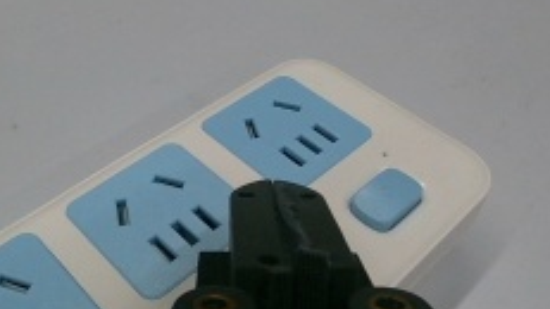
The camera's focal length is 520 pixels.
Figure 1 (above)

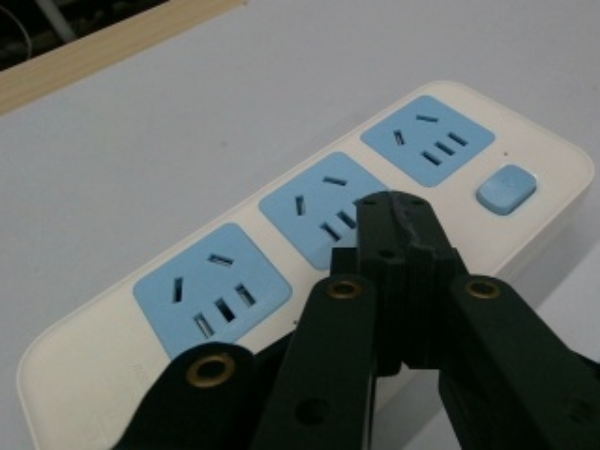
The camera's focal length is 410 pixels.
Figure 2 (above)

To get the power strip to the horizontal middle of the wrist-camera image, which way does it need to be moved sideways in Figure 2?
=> left
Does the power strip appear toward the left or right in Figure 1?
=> left
